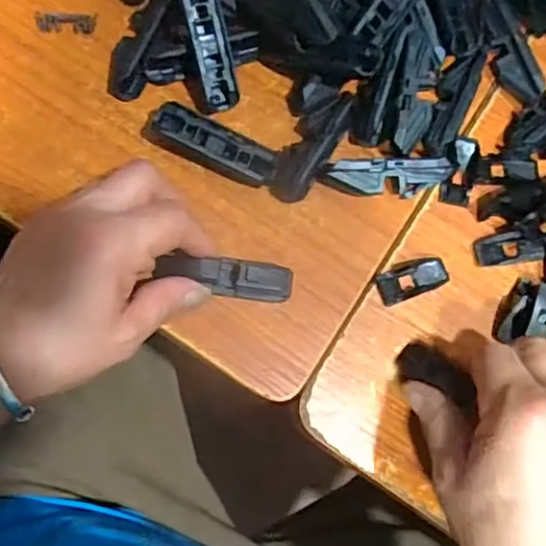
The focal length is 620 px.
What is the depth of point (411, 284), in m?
0.358
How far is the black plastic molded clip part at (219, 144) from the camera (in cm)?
35.9
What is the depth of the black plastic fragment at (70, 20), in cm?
37.6
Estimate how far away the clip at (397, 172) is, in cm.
36.5
